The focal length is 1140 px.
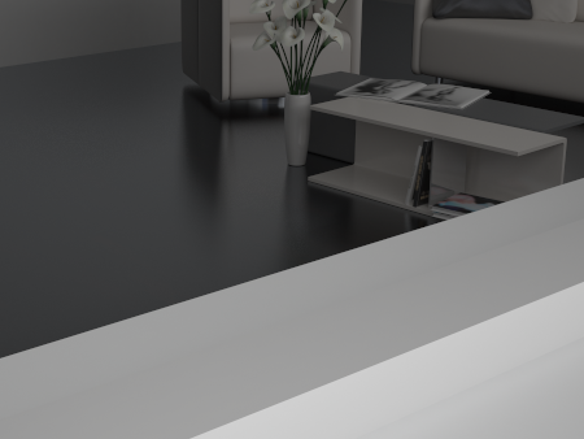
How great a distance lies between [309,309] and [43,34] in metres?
6.26

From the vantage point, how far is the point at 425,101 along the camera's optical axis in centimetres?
464

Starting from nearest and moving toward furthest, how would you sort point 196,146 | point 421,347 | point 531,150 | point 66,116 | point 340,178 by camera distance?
point 421,347 → point 531,150 → point 340,178 → point 196,146 → point 66,116

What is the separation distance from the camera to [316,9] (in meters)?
6.41

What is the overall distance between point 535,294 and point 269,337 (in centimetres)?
27

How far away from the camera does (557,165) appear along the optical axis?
4208mm

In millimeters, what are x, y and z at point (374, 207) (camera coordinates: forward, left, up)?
(4391, -308, 48)

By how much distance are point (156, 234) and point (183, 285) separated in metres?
0.49

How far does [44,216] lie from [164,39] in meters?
3.79

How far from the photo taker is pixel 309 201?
4437 mm

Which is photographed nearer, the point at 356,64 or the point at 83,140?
the point at 83,140

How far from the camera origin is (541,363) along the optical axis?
3.59 ft

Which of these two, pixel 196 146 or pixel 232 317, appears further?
pixel 196 146

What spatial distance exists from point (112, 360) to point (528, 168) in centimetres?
340

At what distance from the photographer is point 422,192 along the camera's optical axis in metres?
4.34

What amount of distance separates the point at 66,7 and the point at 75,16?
0.31ft

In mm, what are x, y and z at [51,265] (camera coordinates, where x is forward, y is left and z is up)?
(3722, 794, -153)

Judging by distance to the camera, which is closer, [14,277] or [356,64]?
[14,277]

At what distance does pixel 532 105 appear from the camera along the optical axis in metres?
6.07

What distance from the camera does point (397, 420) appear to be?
980 millimetres

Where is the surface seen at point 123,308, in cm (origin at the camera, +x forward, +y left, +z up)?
(340, 50, -27)

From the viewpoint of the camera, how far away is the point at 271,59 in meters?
5.83

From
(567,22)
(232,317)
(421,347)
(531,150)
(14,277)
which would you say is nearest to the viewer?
(421,347)
